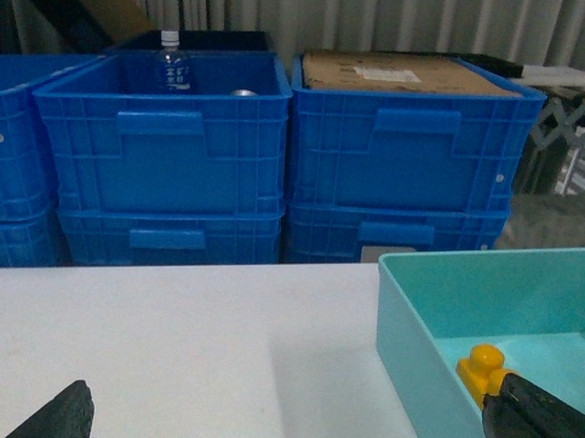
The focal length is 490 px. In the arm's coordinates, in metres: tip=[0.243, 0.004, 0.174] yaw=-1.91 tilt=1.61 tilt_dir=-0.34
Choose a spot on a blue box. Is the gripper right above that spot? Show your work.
Blue box: pixel (424, 338)
Going straight down, the gripper lands: below the picture
Offset right in the picture ≈ 0.116 m
Offset up in the picture ≈ 0.219 m
Picture right, in the arm's axes = (cos(yaw), sin(yaw)) = (cos(-1.91), sin(-1.91)) = (-0.333, -0.943)
Picture up, in the arm's axes = (-sin(yaw), cos(yaw)) = (0.943, -0.333)
Move = offset right * picture right + offset up * picture up = 0.116 * (-0.333, -0.943) + 0.219 * (0.943, -0.333) = (0.168, -0.182) m
New position = tip + move = (0.243, 0.004) + (0.168, -0.182) = (0.411, -0.178) m
Length of the move = sqrt(0.168^2 + (-0.182)^2) = 0.248 m
Lined up (within 0.02 m)? 0.248 >= 0.02, so no
